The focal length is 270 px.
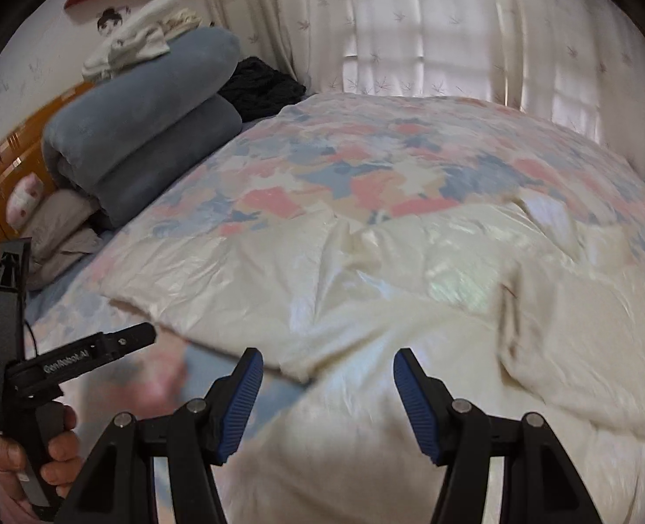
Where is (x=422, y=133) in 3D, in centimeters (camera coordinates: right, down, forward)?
(23.7, -31.6, 56.7)

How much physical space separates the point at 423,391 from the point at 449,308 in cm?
15.3

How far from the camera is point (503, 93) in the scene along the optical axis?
0.79 metres

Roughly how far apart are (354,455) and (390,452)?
24mm

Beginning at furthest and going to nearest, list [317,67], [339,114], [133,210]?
[317,67] → [339,114] → [133,210]

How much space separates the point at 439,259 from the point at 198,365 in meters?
0.26

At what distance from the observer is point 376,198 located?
0.40 meters

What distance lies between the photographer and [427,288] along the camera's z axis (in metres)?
0.23

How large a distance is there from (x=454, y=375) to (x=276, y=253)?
0.638 feet

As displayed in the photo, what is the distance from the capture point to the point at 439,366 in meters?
0.17

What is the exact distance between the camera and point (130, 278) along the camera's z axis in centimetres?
29.9

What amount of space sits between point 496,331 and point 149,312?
350 millimetres

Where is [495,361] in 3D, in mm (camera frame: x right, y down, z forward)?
(135, 76, 168)

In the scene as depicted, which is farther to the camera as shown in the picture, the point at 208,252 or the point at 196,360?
the point at 208,252

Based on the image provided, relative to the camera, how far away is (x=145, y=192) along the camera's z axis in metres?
0.57

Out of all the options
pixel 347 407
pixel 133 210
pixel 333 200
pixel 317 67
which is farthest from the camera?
pixel 317 67

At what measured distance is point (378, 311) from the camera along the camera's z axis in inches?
8.22

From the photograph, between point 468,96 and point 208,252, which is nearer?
point 208,252

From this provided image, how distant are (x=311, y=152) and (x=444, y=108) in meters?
0.56

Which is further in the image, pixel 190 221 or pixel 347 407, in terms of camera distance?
pixel 190 221

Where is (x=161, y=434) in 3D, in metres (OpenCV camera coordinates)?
(-0.050, 0.052, 0.059)

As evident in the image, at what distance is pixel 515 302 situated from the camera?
7.23 inches

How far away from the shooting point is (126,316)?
0.981 ft
